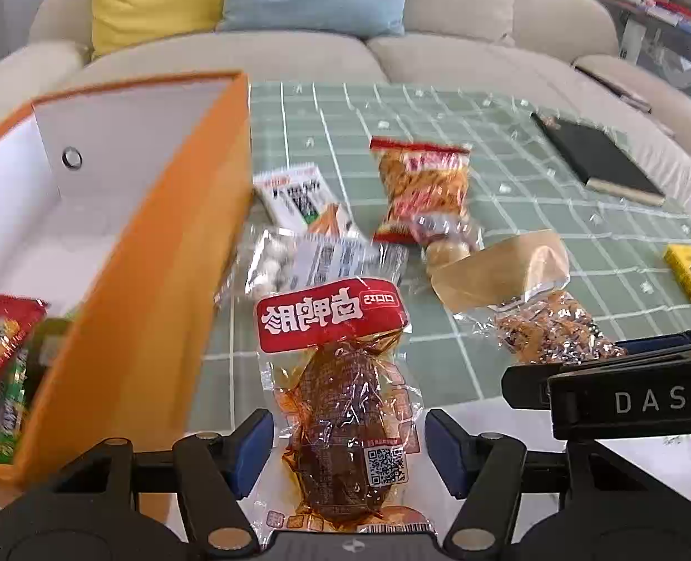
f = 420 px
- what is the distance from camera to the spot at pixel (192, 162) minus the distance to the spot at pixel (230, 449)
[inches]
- Around 4 in deeper.
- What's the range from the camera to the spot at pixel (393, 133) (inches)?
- Roughly 18 in.
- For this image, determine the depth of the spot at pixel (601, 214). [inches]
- Its depth is about 15 in.
